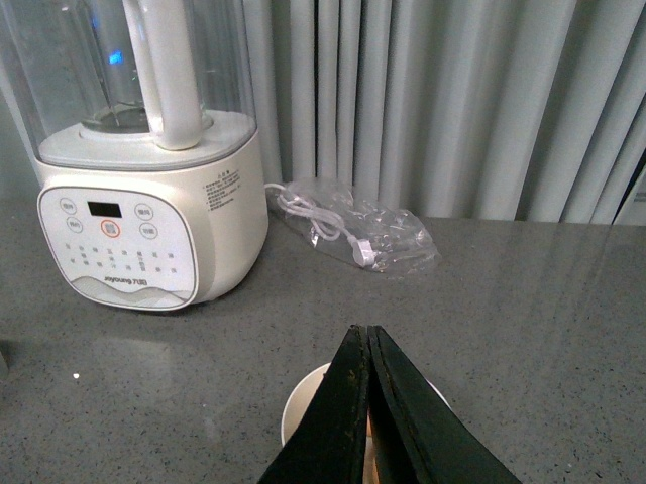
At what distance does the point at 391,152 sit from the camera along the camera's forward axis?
0.588 meters

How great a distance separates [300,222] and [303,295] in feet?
0.488

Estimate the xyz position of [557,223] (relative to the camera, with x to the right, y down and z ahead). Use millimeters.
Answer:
(368, -38, 627)

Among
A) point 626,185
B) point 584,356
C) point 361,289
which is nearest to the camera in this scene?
point 584,356

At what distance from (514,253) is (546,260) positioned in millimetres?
41

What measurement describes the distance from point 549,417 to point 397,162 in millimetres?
386

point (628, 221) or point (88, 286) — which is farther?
point (628, 221)

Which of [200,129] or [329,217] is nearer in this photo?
[200,129]

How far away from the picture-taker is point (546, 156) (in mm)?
601

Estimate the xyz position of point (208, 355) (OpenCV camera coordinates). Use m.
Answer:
(-0.110, 0.103, 0.382)

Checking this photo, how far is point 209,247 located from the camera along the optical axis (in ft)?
1.240

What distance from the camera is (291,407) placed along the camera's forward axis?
0.286 m

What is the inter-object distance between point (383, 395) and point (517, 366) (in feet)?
1.165

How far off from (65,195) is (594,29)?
2.042ft

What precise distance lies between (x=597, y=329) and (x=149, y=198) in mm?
460

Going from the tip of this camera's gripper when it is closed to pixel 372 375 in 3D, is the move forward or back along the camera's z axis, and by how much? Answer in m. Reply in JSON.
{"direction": "back", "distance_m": 0.018}

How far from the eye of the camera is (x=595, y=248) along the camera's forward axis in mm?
562

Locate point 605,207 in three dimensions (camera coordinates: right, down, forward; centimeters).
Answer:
(43.5, -6.3, 61.6)

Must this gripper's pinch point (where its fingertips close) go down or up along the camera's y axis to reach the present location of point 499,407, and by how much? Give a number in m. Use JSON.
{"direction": "down", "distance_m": 0.113}

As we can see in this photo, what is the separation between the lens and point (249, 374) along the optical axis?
362 millimetres

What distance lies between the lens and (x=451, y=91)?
544 mm

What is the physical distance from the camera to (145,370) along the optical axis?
365mm

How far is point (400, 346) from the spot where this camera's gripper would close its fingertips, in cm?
31.2

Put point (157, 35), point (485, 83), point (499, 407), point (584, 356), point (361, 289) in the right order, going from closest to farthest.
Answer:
point (157, 35)
point (499, 407)
point (584, 356)
point (361, 289)
point (485, 83)

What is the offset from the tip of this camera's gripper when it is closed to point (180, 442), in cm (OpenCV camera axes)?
(-11.8, 12.7, 20.6)

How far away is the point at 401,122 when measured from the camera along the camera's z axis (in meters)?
0.558
